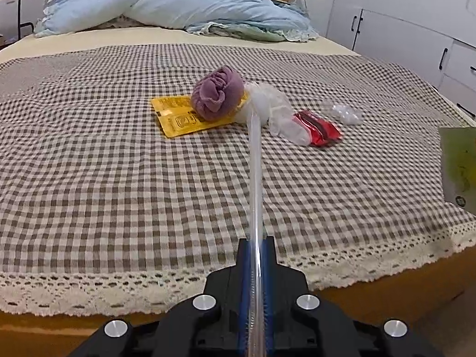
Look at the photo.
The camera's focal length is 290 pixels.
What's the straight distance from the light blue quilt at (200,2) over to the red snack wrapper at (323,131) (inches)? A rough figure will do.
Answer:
Around 39in, point to point.
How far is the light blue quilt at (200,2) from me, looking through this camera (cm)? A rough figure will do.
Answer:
The camera is 104cm from the light blue quilt at (200,2).
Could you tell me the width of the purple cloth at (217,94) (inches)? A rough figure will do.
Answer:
Looks like 3in.
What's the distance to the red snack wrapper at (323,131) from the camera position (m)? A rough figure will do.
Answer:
Approximately 0.41m.
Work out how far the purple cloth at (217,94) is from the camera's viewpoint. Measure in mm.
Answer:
Close to 355mm.
